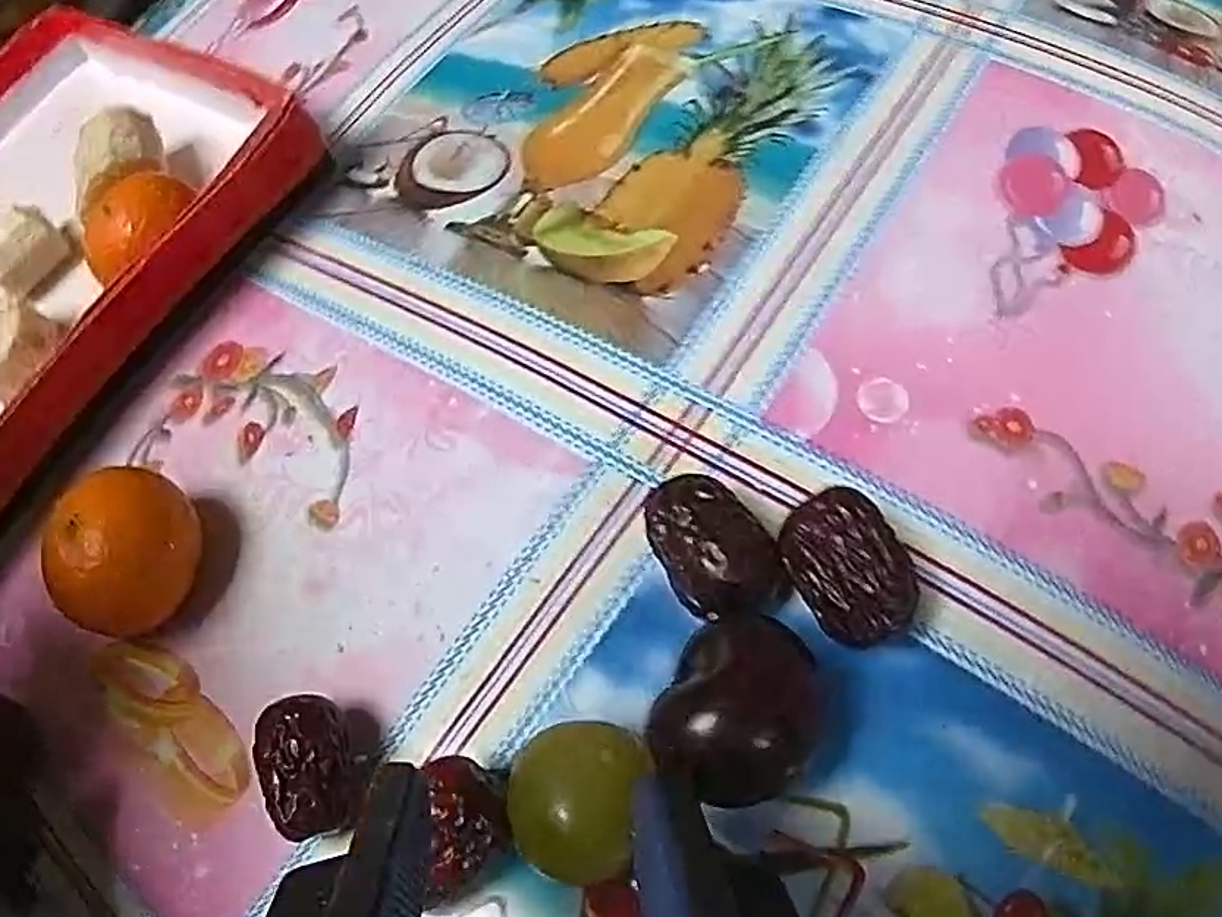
Question: If the date at <848, 565> started tipping sideways toward the green grape at <571, 778>, which side of the date at <848, 565>, right or left as the camera sees it, would need a brace?
[A] right
[B] left
Answer: [B] left

Question: For someone standing behind the camera and facing the same way, is the date at <848, 565> to their left or right of the green grape at <571, 778>?
[A] left
[B] right
Answer: [B] right

